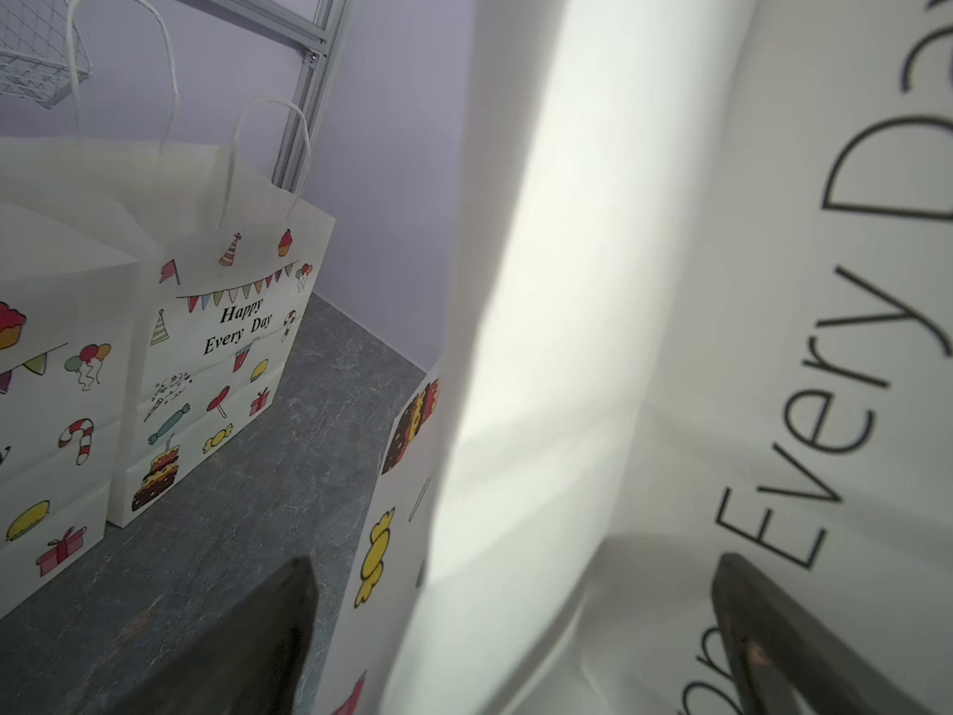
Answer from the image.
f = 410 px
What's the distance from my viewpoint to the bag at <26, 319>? about 209mm
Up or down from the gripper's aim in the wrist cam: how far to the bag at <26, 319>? 6mm up
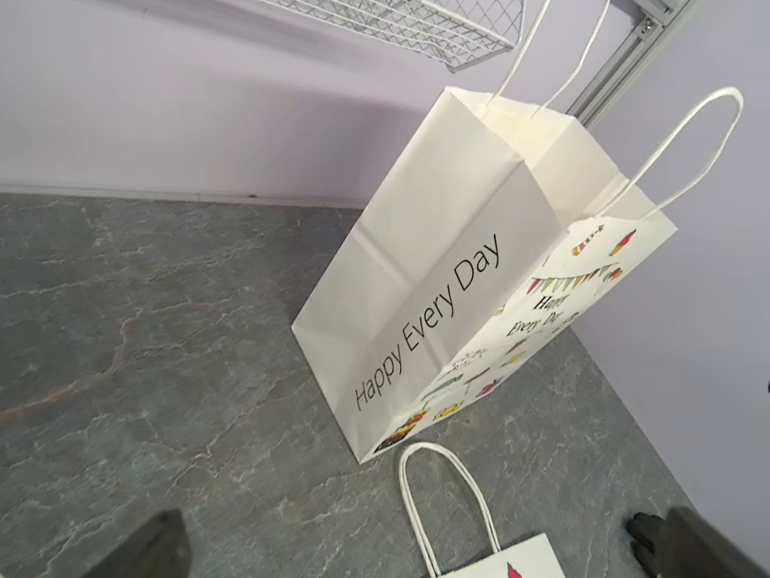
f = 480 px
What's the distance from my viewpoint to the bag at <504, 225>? about 315mm
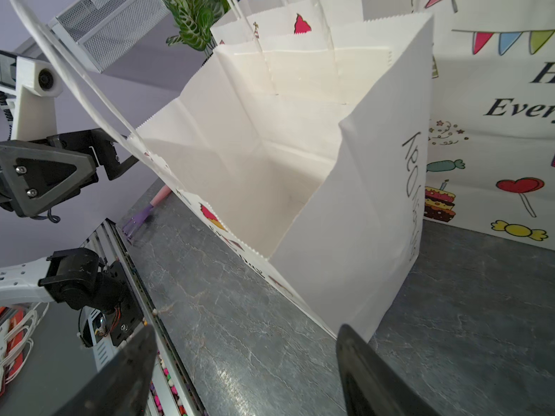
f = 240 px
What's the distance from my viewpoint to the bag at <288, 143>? about 286mm
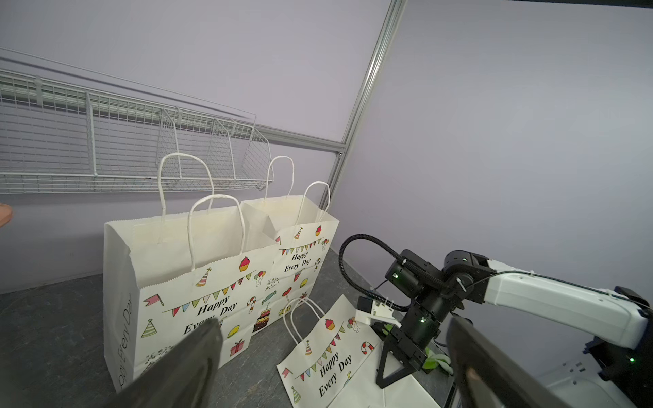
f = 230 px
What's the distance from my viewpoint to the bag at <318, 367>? about 456mm
